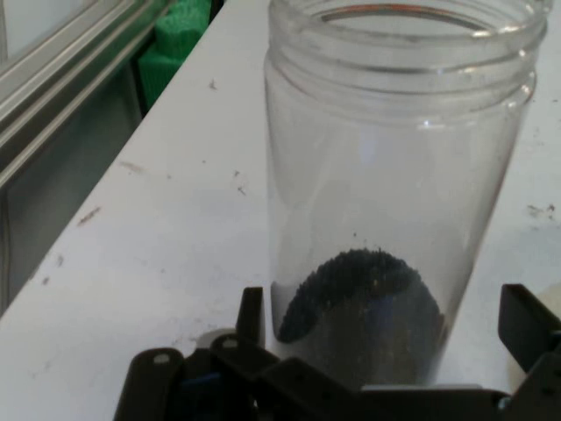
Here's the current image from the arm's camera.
[INFO] camera range to the surface at 208,102 (mm): 456
[INFO] camera depth of the surface at 478,266 (mm): 302
[INFO] distance from camera to the surface at 187,46 (mm): 731
[INFO] the surface at 95,376 distance from lens (mm): 253
[INFO] distance camera to the surface at 12,139 (mm): 480
[INFO] distance from the surface at 95,376 to the surface at 182,89 (mm): 290
[INFO] the surface at 182,89 range from camera (mm): 475
